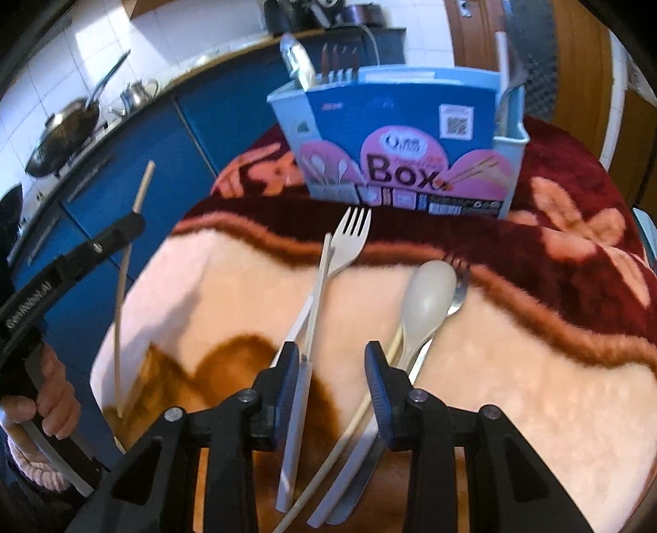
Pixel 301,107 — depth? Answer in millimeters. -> 146
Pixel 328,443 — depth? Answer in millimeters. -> 112
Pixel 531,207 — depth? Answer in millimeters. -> 178
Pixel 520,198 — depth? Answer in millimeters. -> 184
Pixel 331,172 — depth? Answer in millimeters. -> 190
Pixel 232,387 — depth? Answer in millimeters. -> 143
